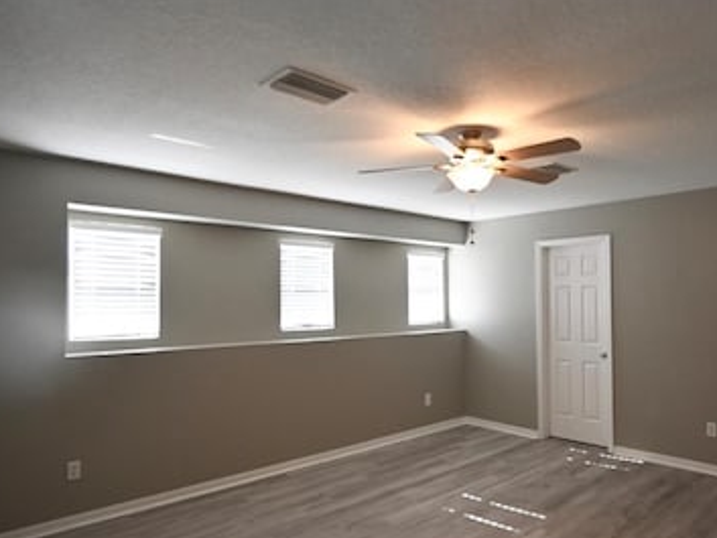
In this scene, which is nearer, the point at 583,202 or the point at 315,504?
the point at 315,504

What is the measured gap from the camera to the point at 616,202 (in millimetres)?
4757

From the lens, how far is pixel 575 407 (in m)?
5.13

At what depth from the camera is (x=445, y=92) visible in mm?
2378

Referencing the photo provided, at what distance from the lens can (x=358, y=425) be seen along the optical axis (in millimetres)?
5181

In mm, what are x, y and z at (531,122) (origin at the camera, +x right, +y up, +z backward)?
(950, 791, -2692)

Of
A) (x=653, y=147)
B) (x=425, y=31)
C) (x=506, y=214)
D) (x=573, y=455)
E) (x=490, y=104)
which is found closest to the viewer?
(x=425, y=31)

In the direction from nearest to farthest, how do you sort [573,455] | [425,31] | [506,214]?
[425,31], [573,455], [506,214]

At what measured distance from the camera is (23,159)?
3721 millimetres

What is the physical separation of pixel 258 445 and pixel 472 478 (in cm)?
186

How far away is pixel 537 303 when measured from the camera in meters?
5.41

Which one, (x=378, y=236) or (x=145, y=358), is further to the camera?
(x=378, y=236)

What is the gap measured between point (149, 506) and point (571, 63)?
4057 mm

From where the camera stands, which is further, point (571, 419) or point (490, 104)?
point (571, 419)

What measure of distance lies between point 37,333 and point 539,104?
3.44 m

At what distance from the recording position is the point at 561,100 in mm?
2379

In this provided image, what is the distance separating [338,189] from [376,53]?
2528mm

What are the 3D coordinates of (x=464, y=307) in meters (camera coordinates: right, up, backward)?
(1.36, -0.49, -6.26)

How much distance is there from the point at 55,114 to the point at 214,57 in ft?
4.05

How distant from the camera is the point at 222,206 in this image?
175 inches

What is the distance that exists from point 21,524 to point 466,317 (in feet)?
14.7

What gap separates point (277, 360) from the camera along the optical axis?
4.76 meters

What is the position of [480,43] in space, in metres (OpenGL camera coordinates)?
(0.48, 0.85, -1.92)
